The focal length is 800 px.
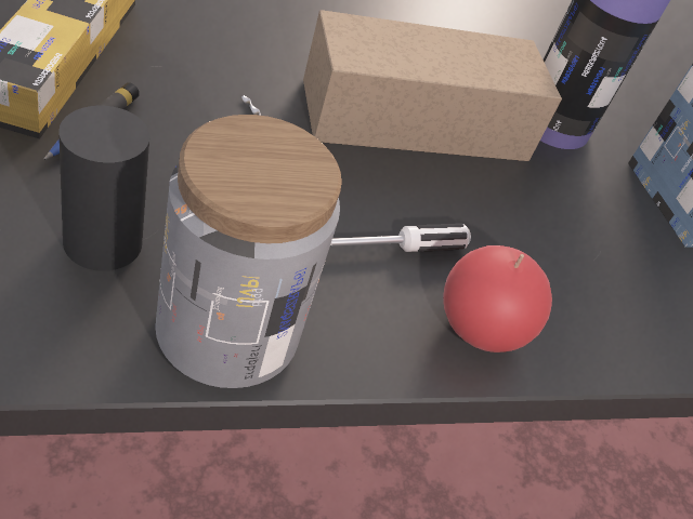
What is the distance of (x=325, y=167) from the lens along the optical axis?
387mm

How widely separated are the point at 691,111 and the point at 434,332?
0.938 feet

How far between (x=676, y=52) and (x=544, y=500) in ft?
3.045

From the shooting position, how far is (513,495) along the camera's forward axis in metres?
1.479

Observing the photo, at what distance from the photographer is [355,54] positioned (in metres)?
0.580

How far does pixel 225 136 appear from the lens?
0.385m

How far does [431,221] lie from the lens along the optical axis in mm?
581

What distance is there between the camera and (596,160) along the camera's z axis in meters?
0.680

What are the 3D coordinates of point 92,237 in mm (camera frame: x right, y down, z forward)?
(-144, -13, 463)

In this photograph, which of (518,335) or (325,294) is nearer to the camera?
(518,335)

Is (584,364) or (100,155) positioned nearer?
(100,155)

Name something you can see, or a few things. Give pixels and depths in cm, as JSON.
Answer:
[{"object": "cylinder", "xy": [103, 186], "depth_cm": 43.4}, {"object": "jar", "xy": [244, 248], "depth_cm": 36.4}, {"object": "box", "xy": [426, 88], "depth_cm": 58.3}, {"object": "screwdriver", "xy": [418, 238], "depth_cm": 54.2}]

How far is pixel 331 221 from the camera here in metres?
0.389

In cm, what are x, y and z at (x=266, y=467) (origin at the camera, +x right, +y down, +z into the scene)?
(-13.8, 36.2, 140.7)

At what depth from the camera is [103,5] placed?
0.592m

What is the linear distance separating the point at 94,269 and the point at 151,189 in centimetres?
7.8

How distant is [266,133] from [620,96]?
0.483m

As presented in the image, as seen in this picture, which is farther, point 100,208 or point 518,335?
point 518,335
